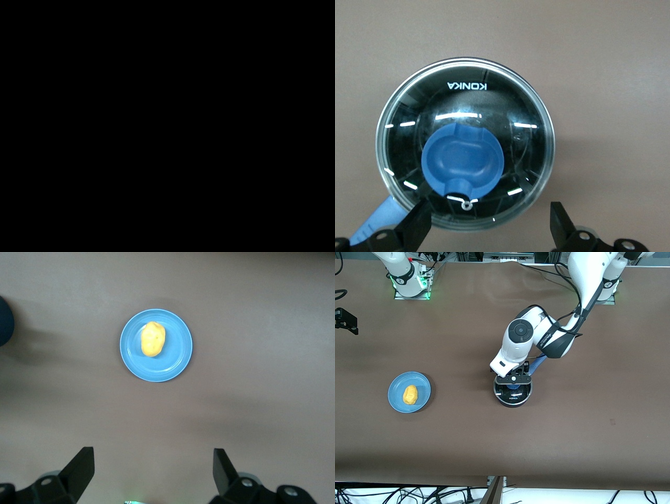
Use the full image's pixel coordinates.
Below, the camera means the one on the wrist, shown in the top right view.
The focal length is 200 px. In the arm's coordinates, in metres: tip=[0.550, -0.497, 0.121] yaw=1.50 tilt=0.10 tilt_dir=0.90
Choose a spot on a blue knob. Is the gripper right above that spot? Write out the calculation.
Blue knob: at (462, 160)
Spot straight below the gripper: (489, 158)
Gap right in the image ≈ -0.022 m
Gap up in the image ≈ 0.038 m
Image right, in the arm's axes = (cos(yaw), sin(yaw)) = (cos(1.50), sin(1.50)) = (0.071, 0.997)
Image up, in the arm's axes = (-sin(yaw), cos(yaw)) = (-0.997, 0.071)
Move = gap right × image right + gap up × image up = -0.022 × (0.071, 0.997) + 0.038 × (-0.997, 0.071) = (-0.039, -0.019) m
Goal = tip + move = (0.550, -0.497) + (-0.039, -0.019) = (0.511, -0.516) m
Distance to move = √((-0.039)² + (-0.019)²) = 0.043 m
Lined up (within 0.02 m)? 0.043 ≥ 0.02, so no
